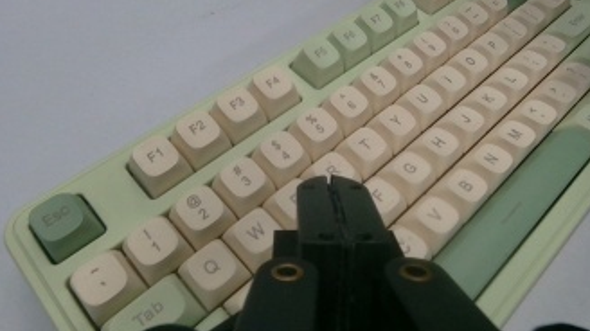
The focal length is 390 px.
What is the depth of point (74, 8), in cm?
25.5
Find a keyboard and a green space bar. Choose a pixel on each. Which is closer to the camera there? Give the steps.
Keyboard: pixel (468, 98), depth: about 17.6 cm
Green space bar: pixel (493, 234), depth: about 13.8 cm
Depths: 13.8 < 17.6
Closer: green space bar
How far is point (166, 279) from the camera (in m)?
0.125
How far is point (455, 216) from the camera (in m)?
0.140
